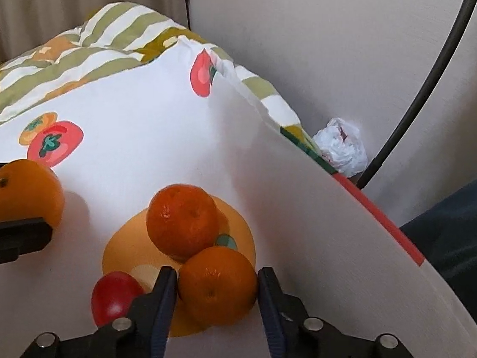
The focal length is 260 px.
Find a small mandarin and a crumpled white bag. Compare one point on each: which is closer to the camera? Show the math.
Small mandarin: pixel (217, 285), depth ≈ 10.3 cm
Crumpled white bag: pixel (341, 147), depth ≈ 55.6 cm
Compare the depths: 10.3 < 55.6
Closer to the camera: small mandarin
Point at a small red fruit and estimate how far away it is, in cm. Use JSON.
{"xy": [114, 298], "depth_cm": 10.6}
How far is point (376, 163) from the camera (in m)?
0.369
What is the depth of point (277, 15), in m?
0.591
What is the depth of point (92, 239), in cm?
14.7
